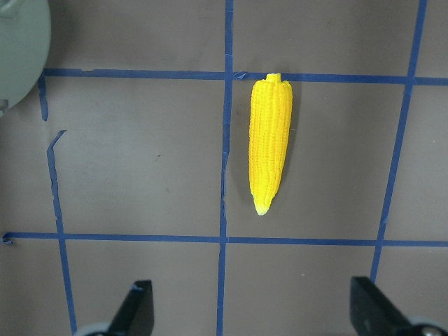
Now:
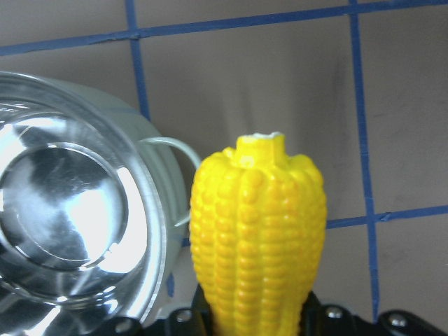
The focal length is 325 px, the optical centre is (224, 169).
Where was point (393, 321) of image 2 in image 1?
on the gripper
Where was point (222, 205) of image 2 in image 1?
moved
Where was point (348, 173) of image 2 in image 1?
[212, 27]
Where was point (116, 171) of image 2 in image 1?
out of view
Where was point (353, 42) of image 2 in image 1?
out of view
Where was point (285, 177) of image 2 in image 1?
moved
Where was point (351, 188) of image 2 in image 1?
[213, 43]
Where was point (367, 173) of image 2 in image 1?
[229, 30]
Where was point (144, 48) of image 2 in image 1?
out of view
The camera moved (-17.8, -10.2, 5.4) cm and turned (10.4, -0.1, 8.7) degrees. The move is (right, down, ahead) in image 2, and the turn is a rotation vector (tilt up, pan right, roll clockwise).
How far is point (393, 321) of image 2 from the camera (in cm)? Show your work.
Same point in image 1: it moves with the camera, so can't triangulate
Depth by eye ≈ 10.3 cm
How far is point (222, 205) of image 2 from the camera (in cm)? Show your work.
Same point in image 1: it moved, so can't triangulate
Depth by eye ≈ 10.4 cm
